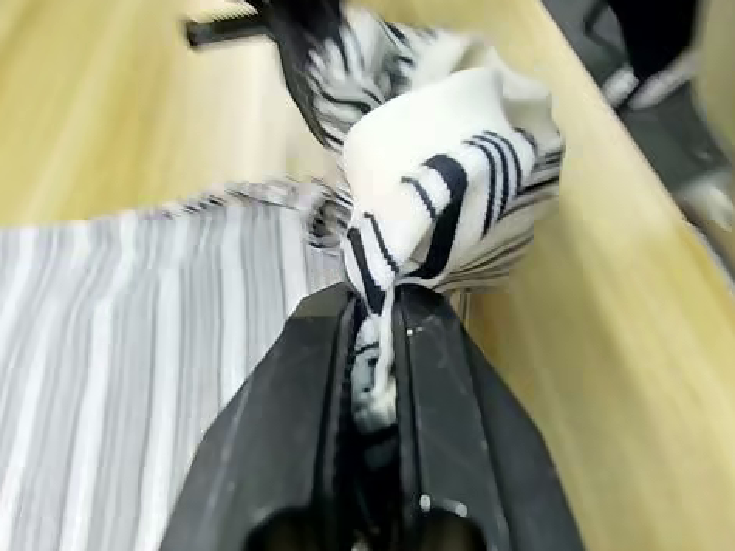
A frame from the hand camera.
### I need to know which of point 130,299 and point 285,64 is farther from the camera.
point 130,299

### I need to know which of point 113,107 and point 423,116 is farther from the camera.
point 113,107

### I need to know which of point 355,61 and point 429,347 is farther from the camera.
point 355,61

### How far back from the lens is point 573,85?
approximately 30.7cm

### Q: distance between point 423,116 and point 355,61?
approximately 10.6cm

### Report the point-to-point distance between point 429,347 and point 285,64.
approximately 17.2cm

